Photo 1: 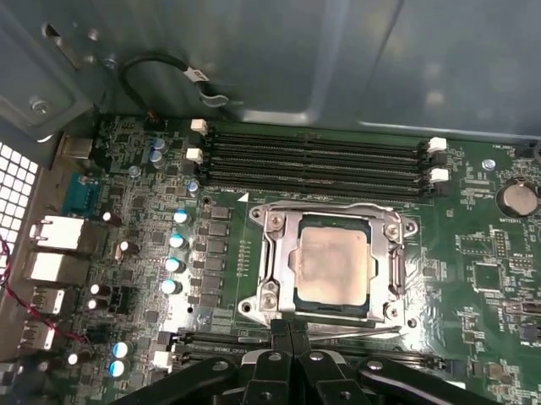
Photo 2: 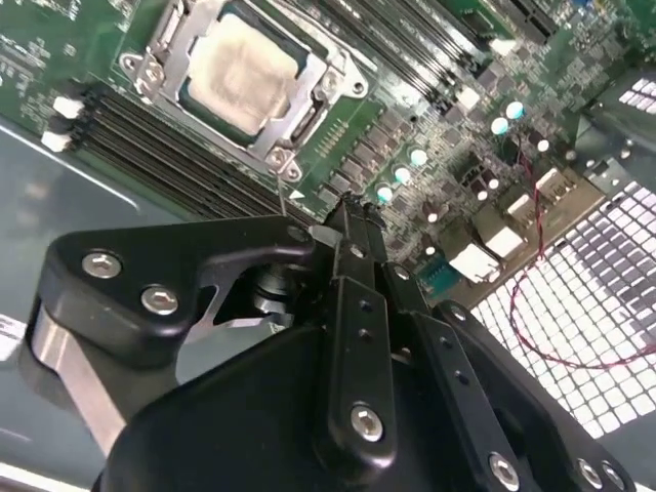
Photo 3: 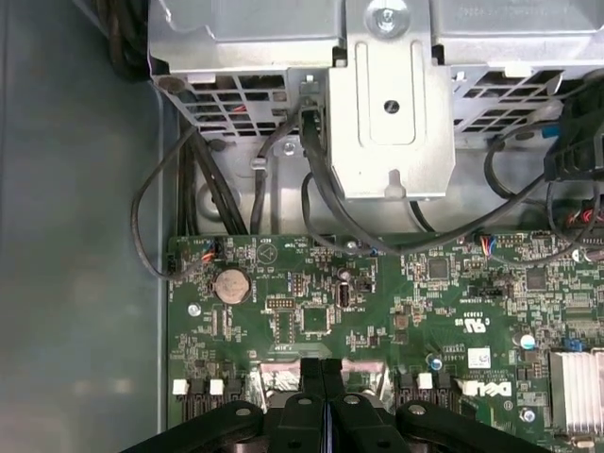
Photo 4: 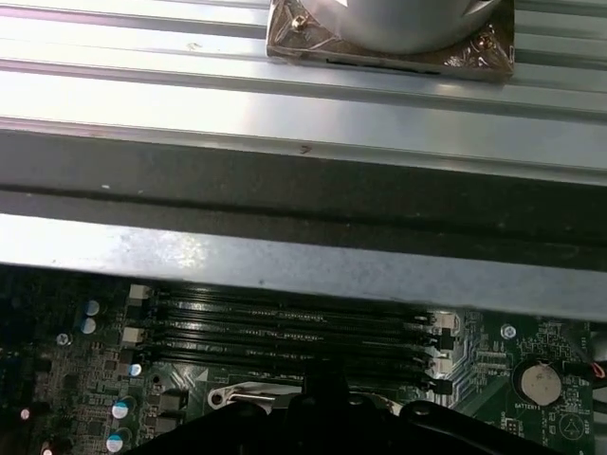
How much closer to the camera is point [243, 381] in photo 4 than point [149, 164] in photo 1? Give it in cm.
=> 3.1 cm
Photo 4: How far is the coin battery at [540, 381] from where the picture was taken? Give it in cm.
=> 18.5 cm
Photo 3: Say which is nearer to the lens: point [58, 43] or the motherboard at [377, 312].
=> point [58, 43]
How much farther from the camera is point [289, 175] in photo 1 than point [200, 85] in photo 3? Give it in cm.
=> 4.9 cm
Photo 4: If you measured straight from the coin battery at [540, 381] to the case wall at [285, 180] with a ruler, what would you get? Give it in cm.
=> 19.7 cm
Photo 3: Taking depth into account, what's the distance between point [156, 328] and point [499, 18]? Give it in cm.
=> 22.5 cm
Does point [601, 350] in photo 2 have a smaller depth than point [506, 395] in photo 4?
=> yep
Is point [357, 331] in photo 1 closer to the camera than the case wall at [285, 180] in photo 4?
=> nope
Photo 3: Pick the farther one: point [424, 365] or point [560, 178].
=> point [424, 365]
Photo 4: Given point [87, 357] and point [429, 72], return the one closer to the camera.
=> point [87, 357]
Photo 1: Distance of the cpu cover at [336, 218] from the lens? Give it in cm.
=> 20.2 cm
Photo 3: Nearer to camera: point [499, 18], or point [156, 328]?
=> point [499, 18]
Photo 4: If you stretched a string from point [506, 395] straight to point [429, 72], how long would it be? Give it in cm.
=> 19.7 cm
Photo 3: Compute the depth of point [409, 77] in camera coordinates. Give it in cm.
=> 14.7 cm
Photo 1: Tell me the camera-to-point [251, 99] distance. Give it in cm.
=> 20.9 cm
